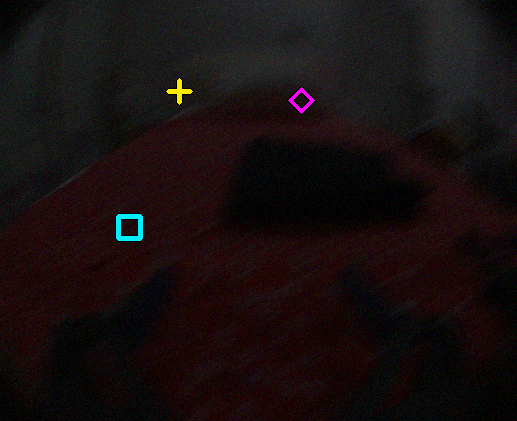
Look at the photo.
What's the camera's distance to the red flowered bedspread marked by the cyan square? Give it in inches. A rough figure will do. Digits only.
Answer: 9
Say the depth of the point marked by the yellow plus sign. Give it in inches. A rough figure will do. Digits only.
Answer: 61
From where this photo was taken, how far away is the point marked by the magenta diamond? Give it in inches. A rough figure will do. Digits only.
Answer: 40
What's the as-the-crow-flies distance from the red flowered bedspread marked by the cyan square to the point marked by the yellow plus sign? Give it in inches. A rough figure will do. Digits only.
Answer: 74
